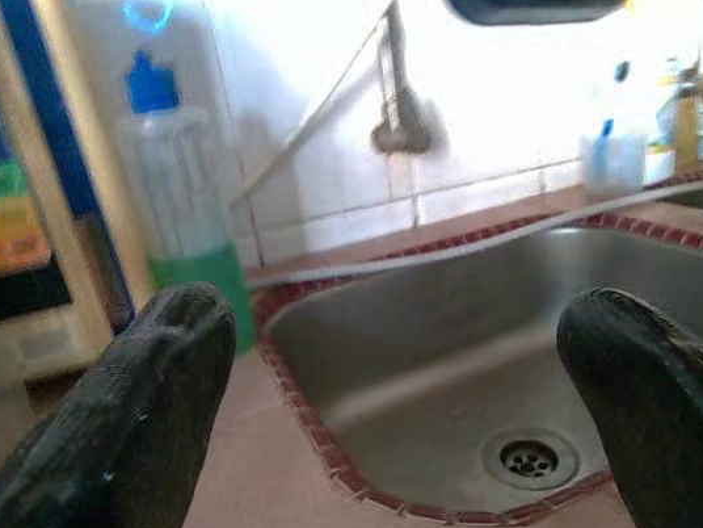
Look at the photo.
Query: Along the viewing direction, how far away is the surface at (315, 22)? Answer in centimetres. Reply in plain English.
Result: Looks like 52.9 cm.
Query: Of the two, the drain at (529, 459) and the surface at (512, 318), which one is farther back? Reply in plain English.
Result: Probably the surface at (512, 318).
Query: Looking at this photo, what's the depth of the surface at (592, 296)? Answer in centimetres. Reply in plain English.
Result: I'd say 9.4 cm.
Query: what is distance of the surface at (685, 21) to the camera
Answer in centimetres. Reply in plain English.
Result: Roughly 70.6 cm from the viewpoint.
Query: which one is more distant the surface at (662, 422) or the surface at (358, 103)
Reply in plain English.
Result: The surface at (358, 103), by depth.
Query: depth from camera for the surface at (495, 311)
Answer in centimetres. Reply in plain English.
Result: The surface at (495, 311) sits about 59.6 cm away.
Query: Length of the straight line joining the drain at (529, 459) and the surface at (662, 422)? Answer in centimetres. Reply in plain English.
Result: Estimated: 45.1 cm.
